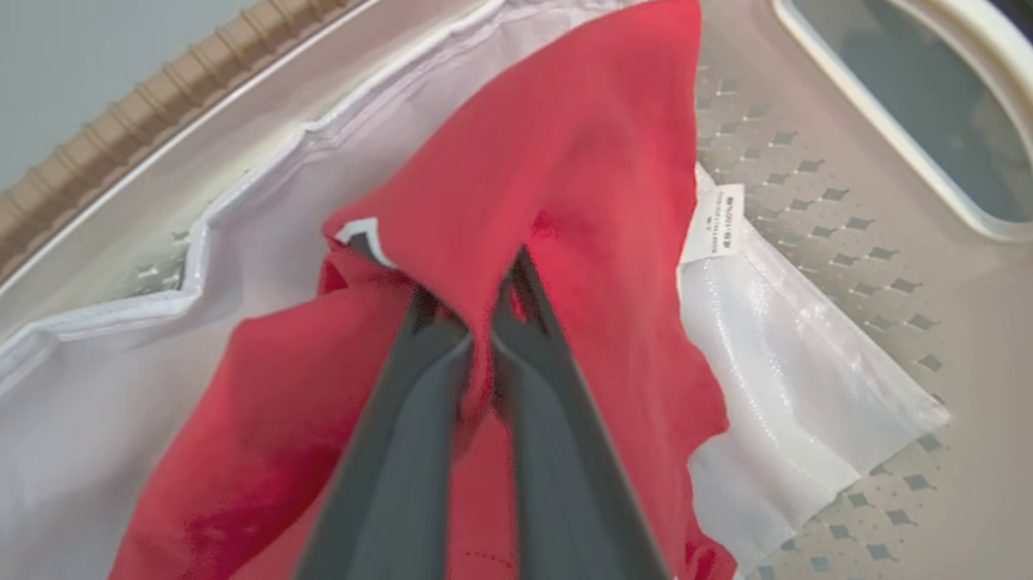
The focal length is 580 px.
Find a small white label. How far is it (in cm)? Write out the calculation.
Location: (721, 200)
Endpoints: (707, 258), (724, 184)
Size in the image = √((724 - 707)² + (258 - 184)²) = 76 px
Physical size ≈ 3.1 cm
Distance from the camera = focal length × physical size / size in the image = 580 × 3.1 / 76 = 23.7 cm
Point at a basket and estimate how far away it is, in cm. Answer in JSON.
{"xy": [955, 567], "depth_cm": 16.8}
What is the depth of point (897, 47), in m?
0.321
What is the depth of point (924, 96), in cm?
32.0
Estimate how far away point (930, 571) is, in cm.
17.3
